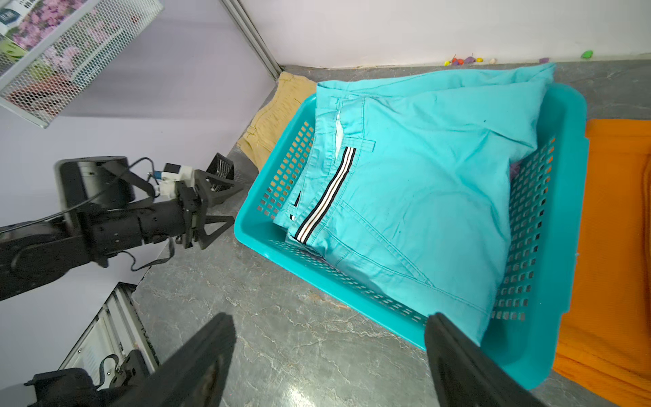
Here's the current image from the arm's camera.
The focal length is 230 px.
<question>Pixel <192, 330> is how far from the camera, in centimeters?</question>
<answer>It's roughly 41.5 cm from the lens.</answer>
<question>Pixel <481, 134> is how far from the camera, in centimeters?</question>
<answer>It's roughly 23.4 cm from the lens.</answer>
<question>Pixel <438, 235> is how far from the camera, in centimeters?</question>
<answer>It's roughly 22.3 cm from the lens.</answer>
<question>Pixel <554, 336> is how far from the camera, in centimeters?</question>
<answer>It's roughly 15.1 cm from the lens.</answer>
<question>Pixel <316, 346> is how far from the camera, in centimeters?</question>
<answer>It's roughly 30.9 cm from the lens.</answer>
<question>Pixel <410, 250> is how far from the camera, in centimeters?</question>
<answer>It's roughly 23.2 cm from the lens.</answer>
